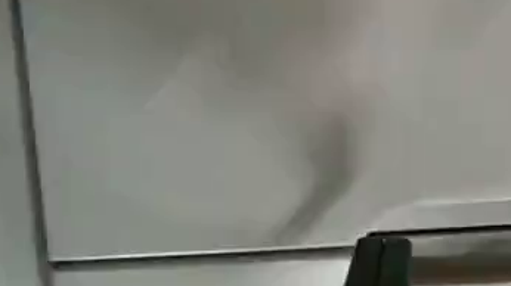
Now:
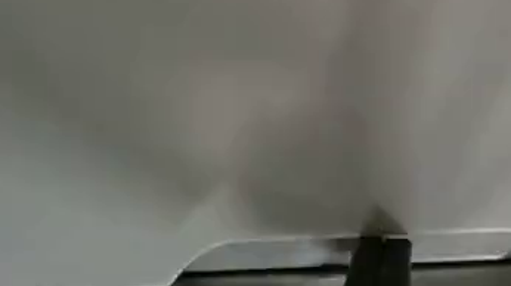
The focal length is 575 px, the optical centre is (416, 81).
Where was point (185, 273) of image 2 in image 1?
[366, 233]
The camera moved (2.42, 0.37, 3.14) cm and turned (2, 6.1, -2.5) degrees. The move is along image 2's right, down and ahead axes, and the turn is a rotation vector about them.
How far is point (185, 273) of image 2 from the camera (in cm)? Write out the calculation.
In image 1: (366, 233)
Lens distortion: small
With the camera's turn undone = (366, 233) rotated by (-2, -6.1, 2.5) degrees = (295, 254)
Parallax in x = 295 − 185 = 110 px
Pixels from centre = 295 − 416 = -121 px
Depth = (focal length × move right − pixels from centre × move ahead) ÷ parallax = (575 × 2.42 − (-121) × 3.14) ÷ 110 = (1391.5 − (-379.94)) ÷ 110 = 1771.44 ÷ 110 = 16.1 cm
